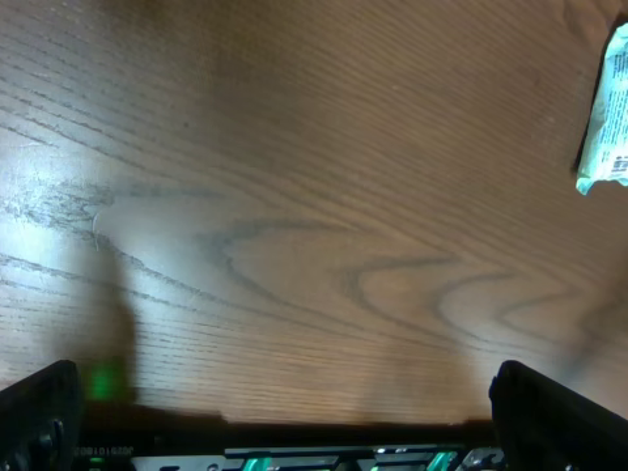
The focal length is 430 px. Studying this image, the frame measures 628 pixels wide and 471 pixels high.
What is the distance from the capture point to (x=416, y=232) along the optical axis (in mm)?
338

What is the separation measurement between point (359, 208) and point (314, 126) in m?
0.072

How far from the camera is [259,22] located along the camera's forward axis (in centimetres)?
22.1

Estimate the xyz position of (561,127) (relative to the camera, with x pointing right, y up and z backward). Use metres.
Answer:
(0.194, 0.085, -0.346)

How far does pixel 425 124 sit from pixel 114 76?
19.6 centimetres

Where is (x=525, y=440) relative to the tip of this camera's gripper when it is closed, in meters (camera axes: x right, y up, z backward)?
(0.047, -0.004, 0.014)

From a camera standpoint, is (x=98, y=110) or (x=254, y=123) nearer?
(x=98, y=110)

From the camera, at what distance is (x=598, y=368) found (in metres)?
0.585

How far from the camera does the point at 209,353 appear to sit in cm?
31.4

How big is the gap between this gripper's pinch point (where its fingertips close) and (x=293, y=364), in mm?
272

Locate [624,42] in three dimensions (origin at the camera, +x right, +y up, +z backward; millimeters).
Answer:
(225, 140, -323)

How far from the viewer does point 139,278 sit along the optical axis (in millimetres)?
261

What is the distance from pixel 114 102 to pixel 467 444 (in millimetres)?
526

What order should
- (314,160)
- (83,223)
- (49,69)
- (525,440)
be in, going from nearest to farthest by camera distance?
(525,440) < (49,69) < (83,223) < (314,160)

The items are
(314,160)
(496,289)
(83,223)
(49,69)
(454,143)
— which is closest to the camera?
(49,69)

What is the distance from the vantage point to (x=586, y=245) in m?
0.438

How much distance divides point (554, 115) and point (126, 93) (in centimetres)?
30.7

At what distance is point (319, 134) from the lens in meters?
0.265

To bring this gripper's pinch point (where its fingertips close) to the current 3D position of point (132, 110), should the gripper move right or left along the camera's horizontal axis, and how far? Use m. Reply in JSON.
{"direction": "left", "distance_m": 0.087}

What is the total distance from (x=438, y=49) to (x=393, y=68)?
0.109ft

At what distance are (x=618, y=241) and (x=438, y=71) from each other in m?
0.314

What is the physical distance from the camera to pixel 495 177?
343 mm

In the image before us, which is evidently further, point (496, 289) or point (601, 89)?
point (496, 289)

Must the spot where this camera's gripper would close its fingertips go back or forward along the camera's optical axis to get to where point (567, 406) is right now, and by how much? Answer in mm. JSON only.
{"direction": "back", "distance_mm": 19}

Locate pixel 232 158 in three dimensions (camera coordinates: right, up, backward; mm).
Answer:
(-49, 45, -249)

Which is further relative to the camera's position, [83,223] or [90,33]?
[83,223]

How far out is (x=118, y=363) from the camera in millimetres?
285
